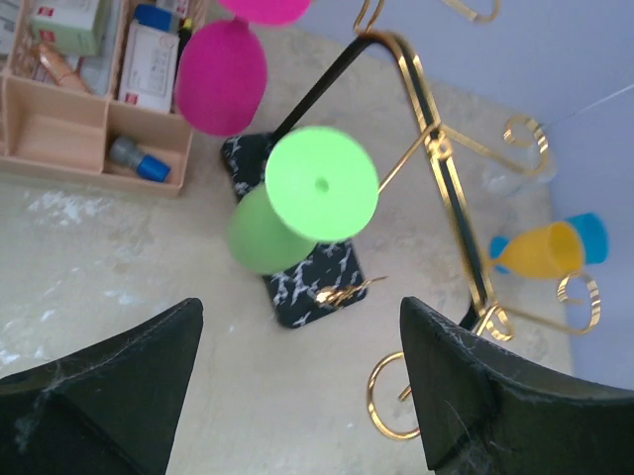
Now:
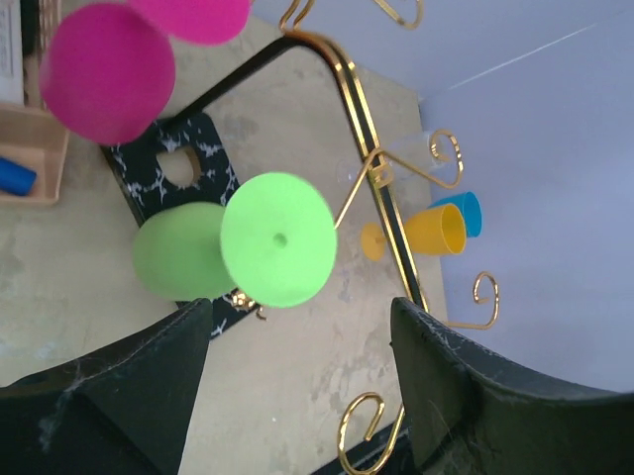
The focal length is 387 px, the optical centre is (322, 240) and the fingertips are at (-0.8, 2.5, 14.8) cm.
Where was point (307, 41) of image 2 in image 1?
[375, 38]
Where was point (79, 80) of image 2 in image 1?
[195, 80]
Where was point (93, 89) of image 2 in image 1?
[203, 87]
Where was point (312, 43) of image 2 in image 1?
[379, 39]
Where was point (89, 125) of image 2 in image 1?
[202, 119]
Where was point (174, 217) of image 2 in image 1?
[254, 192]
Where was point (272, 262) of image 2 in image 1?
[315, 205]
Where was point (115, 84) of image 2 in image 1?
[217, 82]
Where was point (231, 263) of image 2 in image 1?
[277, 204]
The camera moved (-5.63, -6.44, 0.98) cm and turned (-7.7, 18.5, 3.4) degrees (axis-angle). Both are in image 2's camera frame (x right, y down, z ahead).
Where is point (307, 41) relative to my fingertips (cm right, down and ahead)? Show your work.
In image 1: (375, 38)
Lens distortion: small
With the camera's turn undone = (375, 38) rotated by (7.7, -18.5, -3.4) degrees = (233, -37)
Disparity in y = -37 − 41 = -78 px
Pixels from centre = -37 − 240 = -277 px
Depth = (focal length × move down − pixels from centre × move ahead) ÷ disparity = (387 × (-6.44) − (-277) × 0.98) ÷ (-78) = (-2492.28 − (-271.46)) ÷ (-78) = -2220.82 ÷ (-78) = 28.5 cm
Right of the camera ≈ -1.1 cm
Down from the camera ≈ -14.9 cm
From the fingertips = (right, down, depth) − fingertips = (-1.1, -14.9, 28.5) − (-0.8, 2.5, 14.8) = (-0.3, -17.4, 13.7) cm
Between the fingers? no
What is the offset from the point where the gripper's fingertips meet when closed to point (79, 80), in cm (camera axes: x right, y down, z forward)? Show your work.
In image 1: (195, 80)
Lens distortion: small
With the camera's turn undone = (195, 80) rotated by (7.7, -18.5, -3.4) degrees = (1, -11)
Disparity in y = -11 − 80 = -91 px
Pixels from centre = -11 − 240 = -251 px
Depth = (focal length × move down − pixels from centre × move ahead) ÷ disparity = (387 × (-6.44) − (-251) × 0.98) ÷ (-91) = (-2492.28 − (-245.98)) ÷ (-91) = -2246.3 ÷ (-91) = 24.7 cm
Right of the camera ≈ -15.8 cm
Down from the camera ≈ -10.4 cm
From the fingertips = (right, down, depth) − fingertips = (-15.8, -10.4, 24.7) − (-0.8, 2.5, 14.8) = (-15.0, -12.9, 9.9) cm
Between the fingers? no
